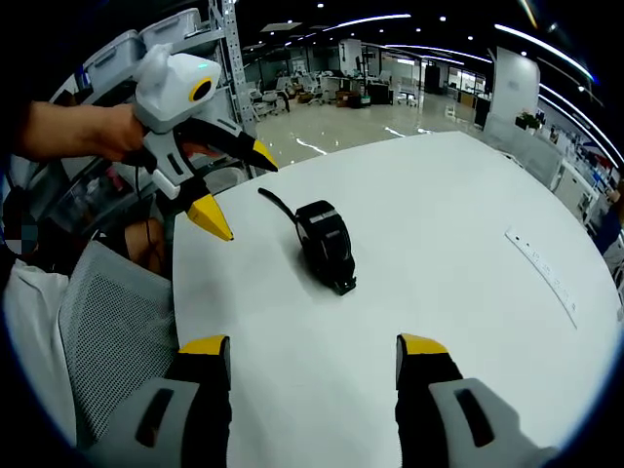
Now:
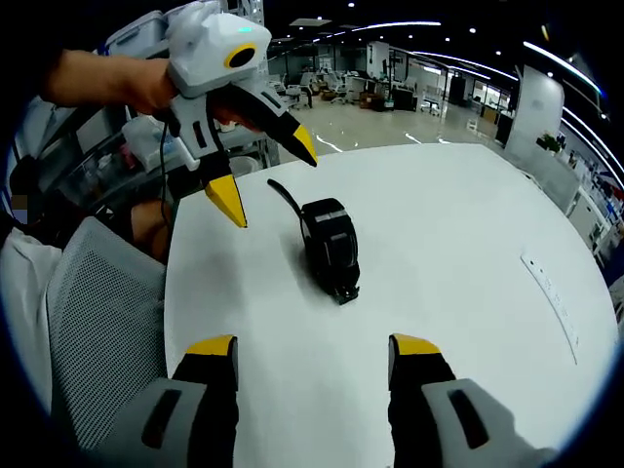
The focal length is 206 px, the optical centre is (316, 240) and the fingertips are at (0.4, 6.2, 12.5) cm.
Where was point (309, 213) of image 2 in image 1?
[304, 215]
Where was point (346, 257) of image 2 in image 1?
[341, 251]
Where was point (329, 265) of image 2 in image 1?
[326, 260]
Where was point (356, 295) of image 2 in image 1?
[354, 285]
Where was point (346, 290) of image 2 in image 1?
[344, 282]
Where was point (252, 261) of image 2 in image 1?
[251, 267]
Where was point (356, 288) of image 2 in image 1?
[353, 278]
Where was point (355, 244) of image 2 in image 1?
[347, 239]
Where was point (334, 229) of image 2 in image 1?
[328, 228]
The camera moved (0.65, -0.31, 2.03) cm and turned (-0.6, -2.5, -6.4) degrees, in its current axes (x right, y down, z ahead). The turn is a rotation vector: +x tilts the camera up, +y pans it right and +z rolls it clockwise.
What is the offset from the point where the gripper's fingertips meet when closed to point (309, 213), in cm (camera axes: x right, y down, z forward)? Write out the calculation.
Same point in image 1: (304, 215)
Lens distortion: small
With the camera's turn undone = (304, 215) rotated by (0.6, 2.5, 6.4) degrees = (316, 212)
Disparity in x = 316 - 309 = 7 px, too small to triangulate
Depth ≈ 20.8 cm
Right of the camera = (x - centre x) * depth / focal length = (309 - 316) * 20.8 / 206 = -0.7 cm
Down from the camera = (y - centre y) * depth / focal length = (213 - 240) * 20.8 / 206 = -2.7 cm
From the fingertips = (right, down, depth) - fingertips = (-0.7, -2.7, 20.8) - (0.4, 6.2, 12.5) = (-1.1, -8.9, 8.3) cm
Between the fingers? no
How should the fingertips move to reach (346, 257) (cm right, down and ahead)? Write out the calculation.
Same point in image 1: (341, 251)
Lens distortion: small
With the camera's turn undone = (341, 251) rotated by (0.6, 2.5, 6.4) degrees = (349, 252)
Disparity in y = 252 - 257 = -5 px, too small to triangulate
Depth ≈ 19.8 cm
Right of the camera = (x - centre x) * depth / focal length = (346 - 316) * 19.8 / 206 = 2.9 cm
Down from the camera = (y - centre y) * depth / focal length = (257 - 240) * 19.8 / 206 = 1.6 cm
From the fingertips = (right, down, depth) - fingertips = (2.9, 1.6, 19.8) - (0.4, 6.2, 12.5) = (2.5, -4.6, 7.3) cm
Between the fingers? no
